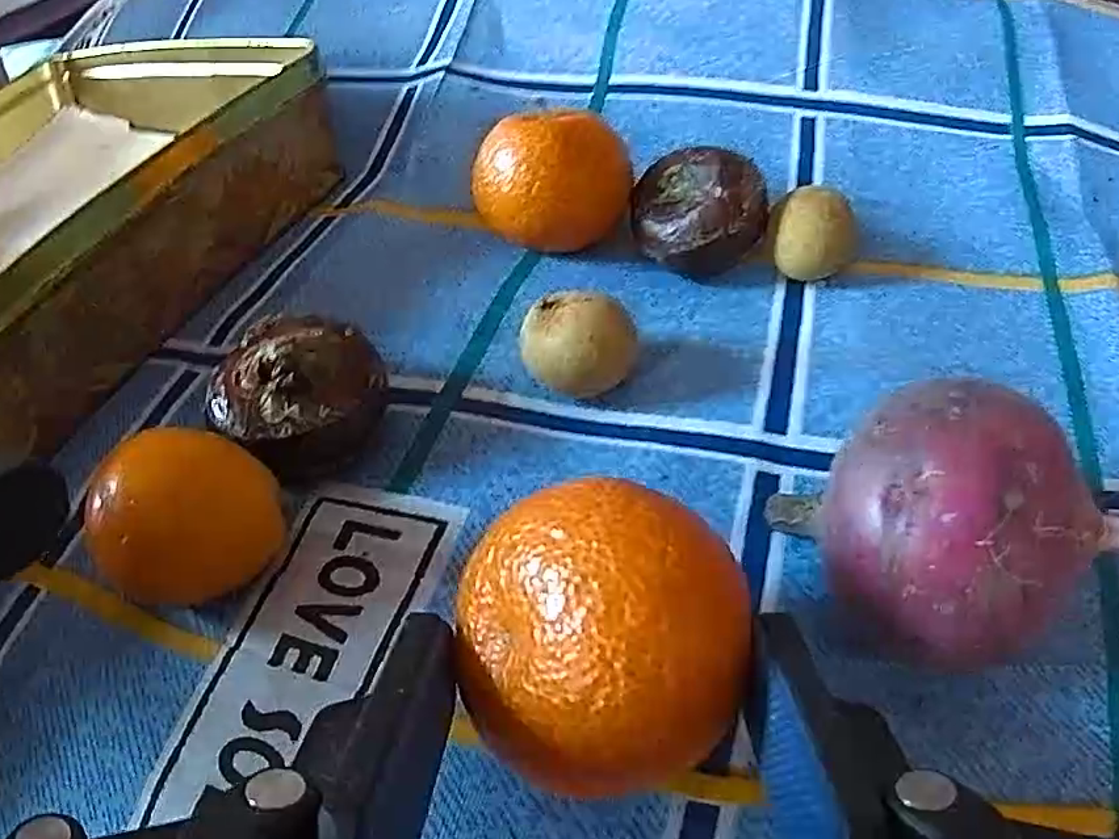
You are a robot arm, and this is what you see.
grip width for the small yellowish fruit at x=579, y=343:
1 inch
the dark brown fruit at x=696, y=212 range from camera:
8 inches
